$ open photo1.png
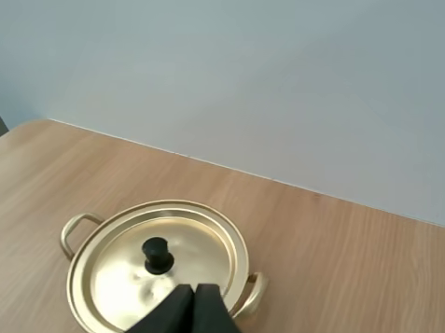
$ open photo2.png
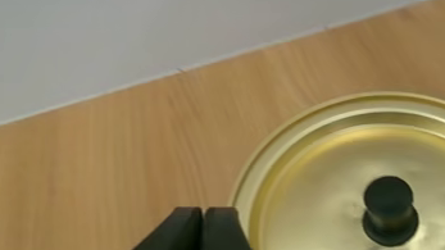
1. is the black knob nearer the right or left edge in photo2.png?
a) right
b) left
a) right
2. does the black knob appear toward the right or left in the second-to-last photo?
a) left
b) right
a) left
